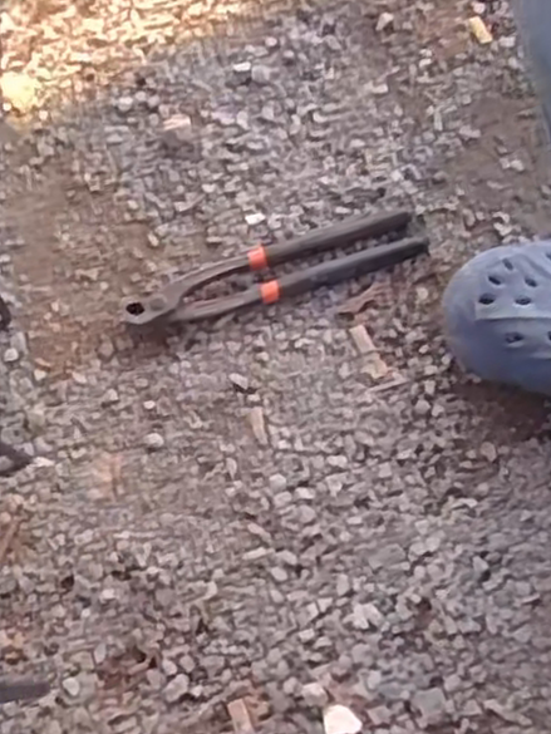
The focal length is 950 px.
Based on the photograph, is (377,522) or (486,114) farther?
(486,114)

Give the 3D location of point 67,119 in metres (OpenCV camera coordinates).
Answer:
(-0.166, -0.197, 0.739)

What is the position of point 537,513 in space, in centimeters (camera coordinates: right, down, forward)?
(17.1, 9.5, 63.4)

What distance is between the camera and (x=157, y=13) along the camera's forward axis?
30.52 inches

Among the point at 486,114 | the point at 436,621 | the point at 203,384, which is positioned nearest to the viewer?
the point at 436,621

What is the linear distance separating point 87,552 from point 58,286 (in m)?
0.199

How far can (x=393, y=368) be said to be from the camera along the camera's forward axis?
67.1cm

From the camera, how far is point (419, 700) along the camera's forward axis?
0.596 metres

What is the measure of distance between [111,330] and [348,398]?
0.179 metres

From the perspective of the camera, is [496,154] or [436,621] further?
[496,154]

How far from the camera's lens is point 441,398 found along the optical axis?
661mm

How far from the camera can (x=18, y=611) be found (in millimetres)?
614

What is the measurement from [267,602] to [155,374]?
17.8 centimetres

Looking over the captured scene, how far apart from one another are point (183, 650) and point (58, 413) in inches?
7.20

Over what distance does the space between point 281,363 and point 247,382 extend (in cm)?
2.8

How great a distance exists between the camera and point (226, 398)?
0.667m

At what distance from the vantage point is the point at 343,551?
627mm

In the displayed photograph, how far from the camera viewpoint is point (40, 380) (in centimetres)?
67.1

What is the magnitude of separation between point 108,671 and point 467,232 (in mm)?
396

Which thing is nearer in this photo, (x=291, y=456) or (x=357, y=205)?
(x=291, y=456)

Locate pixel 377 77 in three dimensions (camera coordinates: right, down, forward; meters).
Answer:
(0.081, -0.234, 0.757)

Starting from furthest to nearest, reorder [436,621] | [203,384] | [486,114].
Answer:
1. [486,114]
2. [203,384]
3. [436,621]

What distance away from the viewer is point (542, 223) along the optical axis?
70.6 centimetres
